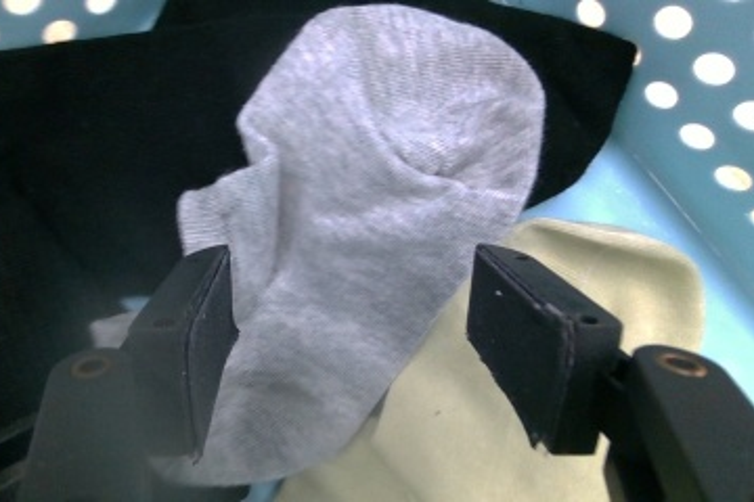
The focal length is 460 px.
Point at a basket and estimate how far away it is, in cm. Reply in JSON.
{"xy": [706, 126], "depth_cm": 12.1}
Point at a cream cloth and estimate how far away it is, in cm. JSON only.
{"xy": [455, 419], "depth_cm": 13.7}
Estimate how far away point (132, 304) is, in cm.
13.9
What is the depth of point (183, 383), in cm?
7.0
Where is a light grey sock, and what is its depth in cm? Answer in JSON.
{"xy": [371, 220], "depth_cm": 12.0}
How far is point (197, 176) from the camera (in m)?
0.134
